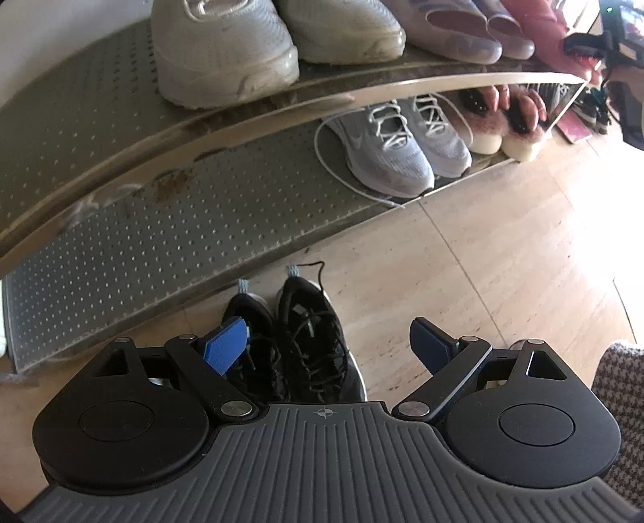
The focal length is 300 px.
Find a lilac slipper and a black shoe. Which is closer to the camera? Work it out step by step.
Lilac slipper: pixel (448, 27), depth ≈ 20.1 cm
Black shoe: pixel (323, 373), depth ≈ 32.5 cm
Compare the depths: 20.1 < 32.5
Answer: lilac slipper
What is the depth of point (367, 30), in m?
0.16
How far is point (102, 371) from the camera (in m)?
0.07
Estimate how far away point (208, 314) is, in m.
0.42
